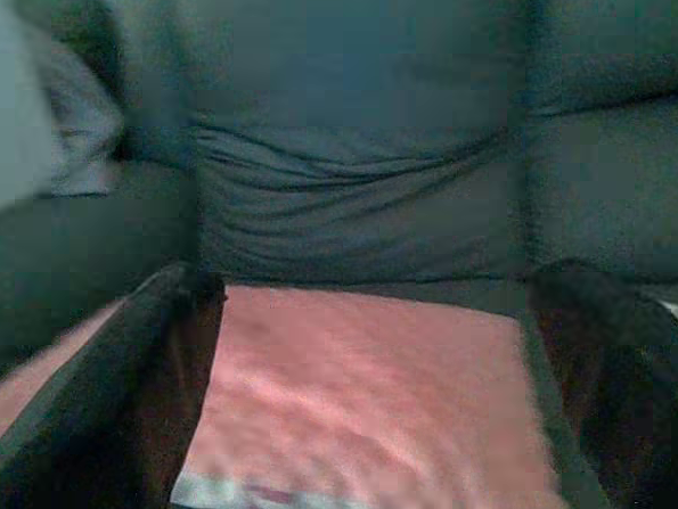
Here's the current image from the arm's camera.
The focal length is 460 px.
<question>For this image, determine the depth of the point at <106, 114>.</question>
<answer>roughly 69.7 centimeters</answer>
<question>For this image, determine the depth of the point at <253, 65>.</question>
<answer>roughly 58.4 centimeters</answer>
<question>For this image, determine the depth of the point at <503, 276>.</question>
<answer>roughly 59.0 centimeters</answer>
